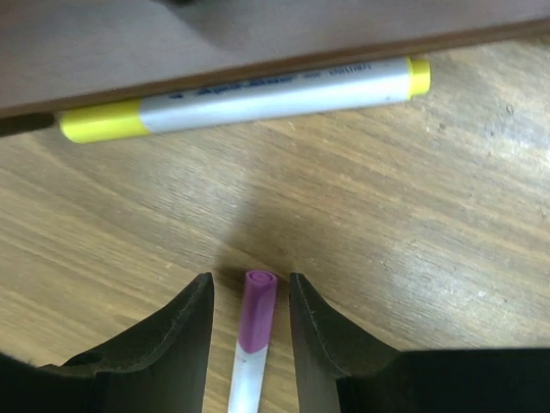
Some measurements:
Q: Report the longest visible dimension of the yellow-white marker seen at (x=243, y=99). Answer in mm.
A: 122 millimeters
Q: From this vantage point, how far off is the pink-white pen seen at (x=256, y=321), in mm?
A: 156 millimeters
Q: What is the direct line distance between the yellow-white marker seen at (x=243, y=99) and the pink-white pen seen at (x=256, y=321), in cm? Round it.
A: 8 centimeters
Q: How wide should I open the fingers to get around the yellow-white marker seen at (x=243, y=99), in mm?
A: 13 millimeters
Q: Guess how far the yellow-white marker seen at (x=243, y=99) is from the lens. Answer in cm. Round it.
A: 13 centimeters
